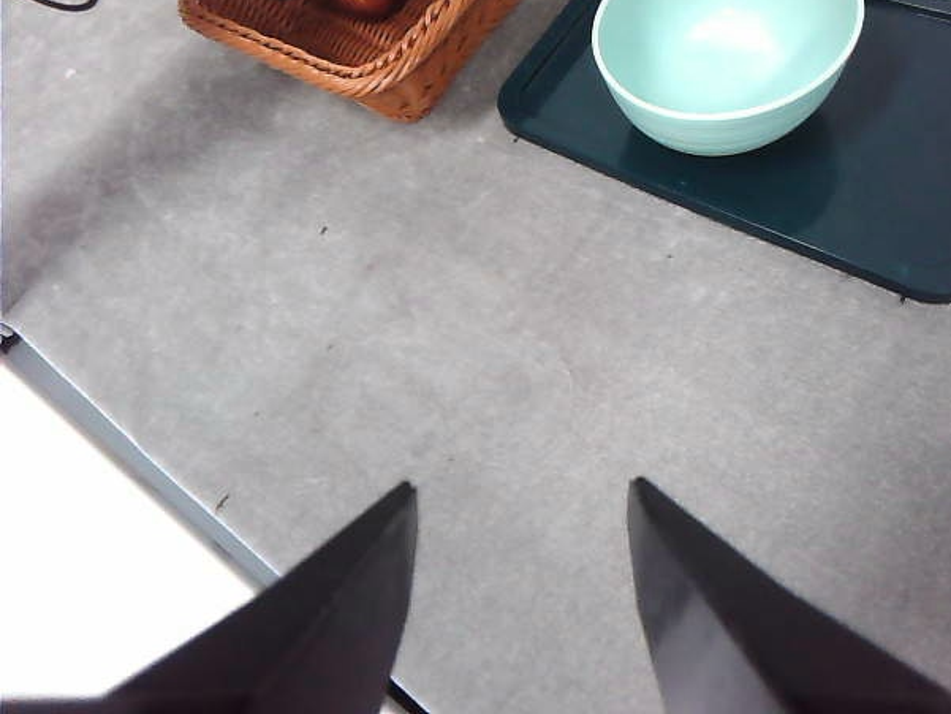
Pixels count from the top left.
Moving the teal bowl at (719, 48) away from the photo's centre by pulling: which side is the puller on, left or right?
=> Right
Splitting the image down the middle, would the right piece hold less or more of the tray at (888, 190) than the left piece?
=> More
